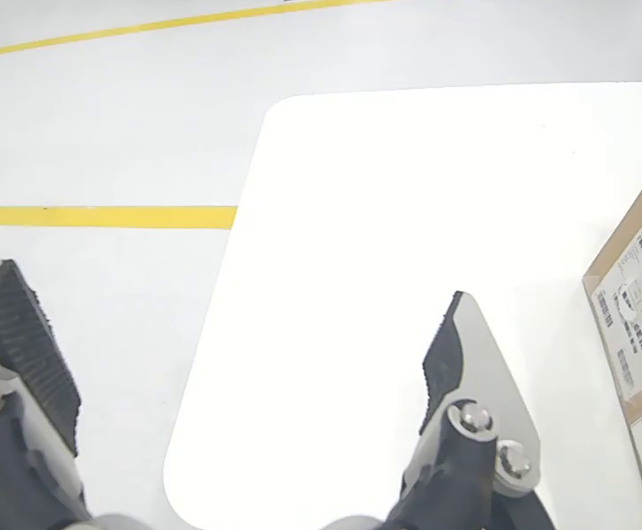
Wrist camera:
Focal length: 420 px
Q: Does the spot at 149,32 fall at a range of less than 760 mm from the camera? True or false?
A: False
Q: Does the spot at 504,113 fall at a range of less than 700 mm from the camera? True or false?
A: True
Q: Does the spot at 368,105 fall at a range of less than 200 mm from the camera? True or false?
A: False
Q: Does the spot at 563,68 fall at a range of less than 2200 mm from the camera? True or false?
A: True
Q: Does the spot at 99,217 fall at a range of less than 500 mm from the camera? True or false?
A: False
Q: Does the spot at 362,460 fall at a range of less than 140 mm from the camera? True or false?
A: False
